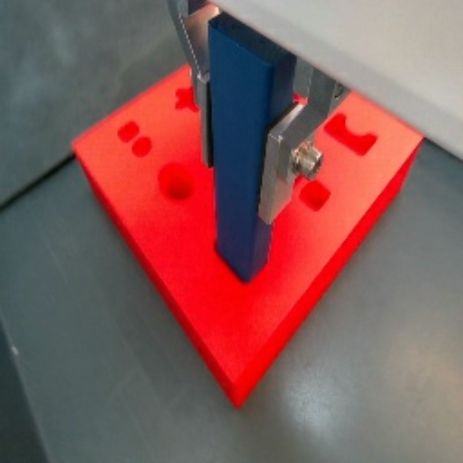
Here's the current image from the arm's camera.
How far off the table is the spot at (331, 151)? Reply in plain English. It's 0.051 m up.
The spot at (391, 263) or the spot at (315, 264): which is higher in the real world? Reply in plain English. It's the spot at (315, 264).
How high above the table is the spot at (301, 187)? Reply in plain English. Its height is 0.050 m.
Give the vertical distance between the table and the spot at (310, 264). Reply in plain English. Its height is 0.049 m.
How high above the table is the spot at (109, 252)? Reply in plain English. It's 0.000 m up.
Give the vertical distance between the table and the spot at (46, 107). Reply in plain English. Its height is 0.041 m.
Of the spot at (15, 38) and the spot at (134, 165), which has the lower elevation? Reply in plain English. The spot at (134, 165) is lower.
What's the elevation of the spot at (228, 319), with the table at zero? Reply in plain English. It's 0.049 m up.
